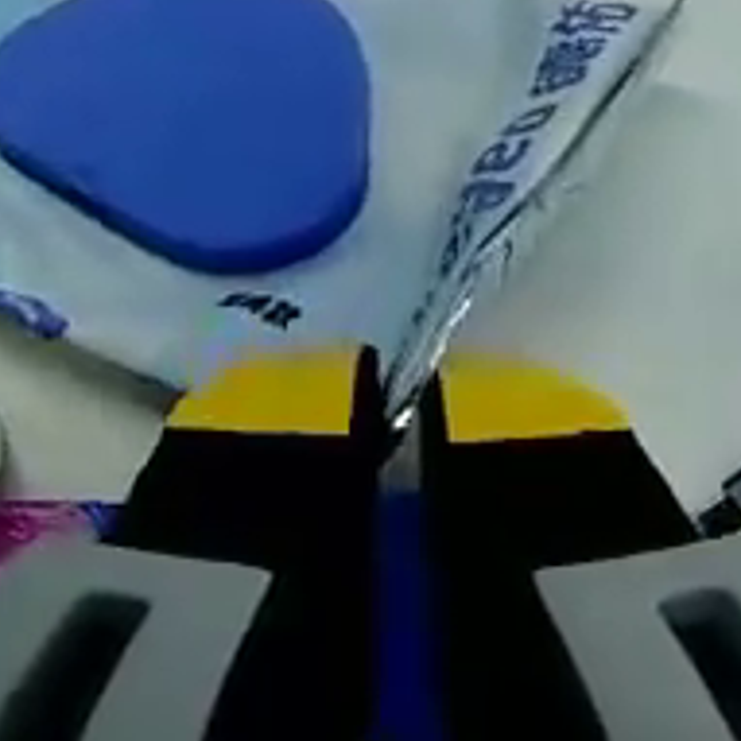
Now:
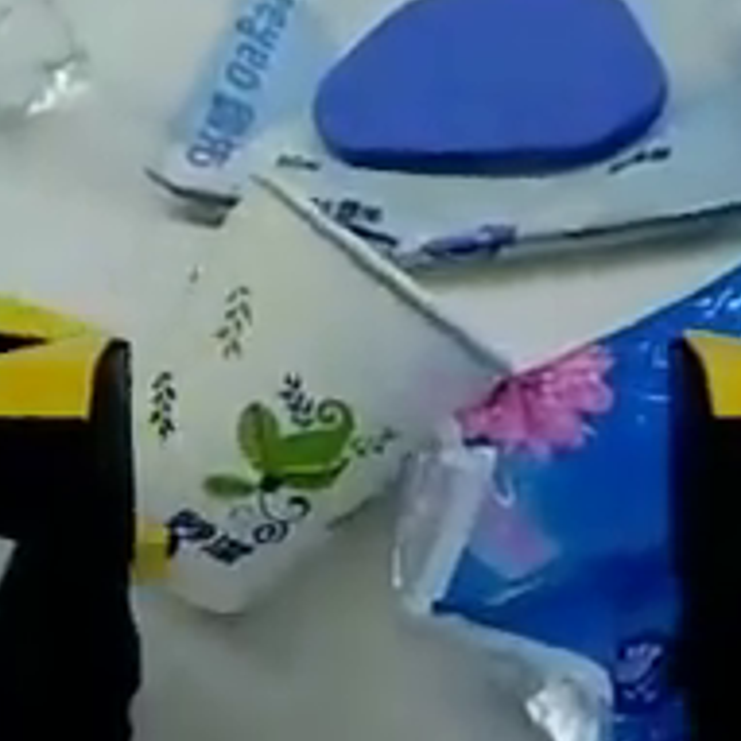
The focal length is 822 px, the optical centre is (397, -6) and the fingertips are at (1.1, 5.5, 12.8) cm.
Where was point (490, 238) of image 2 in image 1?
[40, 322]
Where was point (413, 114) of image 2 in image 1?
[65, 118]
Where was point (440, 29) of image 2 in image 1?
[153, 14]
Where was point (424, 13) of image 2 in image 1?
out of view
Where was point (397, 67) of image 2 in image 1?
[83, 48]
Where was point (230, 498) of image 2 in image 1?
out of view
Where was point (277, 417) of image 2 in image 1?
out of view
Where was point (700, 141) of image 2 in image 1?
[343, 312]
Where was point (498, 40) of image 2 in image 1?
[201, 57]
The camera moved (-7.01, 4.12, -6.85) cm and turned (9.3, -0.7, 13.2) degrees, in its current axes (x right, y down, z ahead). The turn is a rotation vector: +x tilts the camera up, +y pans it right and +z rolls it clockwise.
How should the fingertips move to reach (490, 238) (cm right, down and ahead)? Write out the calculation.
In image 1: (40, 322)
Lens distortion: too large to triangulate
Estimated depth ≈ 20.1 cm
Right of the camera ≈ 2.4 cm
Down from the camera ≈ 6.2 cm
From the fingertips = (right, down, depth) - fingertips = (2.4, 6.2, 20.1) - (1.1, 5.5, 12.8) = (1.3, 0.7, 7.3) cm
Is that point where the fingertips would close? no
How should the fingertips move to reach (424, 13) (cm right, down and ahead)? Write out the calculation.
In image 1: out of view, so can't triangulate
Estimated depth ≈ 28.0 cm
Right of the camera = (x - centre x) · depth / focal length = (424 - 397) · 28.0 / 822 = 0.9 cm
Down from the camera = (y - centre y) · depth / focal length = (13 - (-6)) · 28.0 / 822 = 0.6 cm
From the fingertips = (right, down, depth) - fingertips = (0.9, 0.6, 28.0) - (1.1, 5.5, 12.8) = (-0.2, -4.9, 15.2) cm
Is that point where the fingertips would close? no
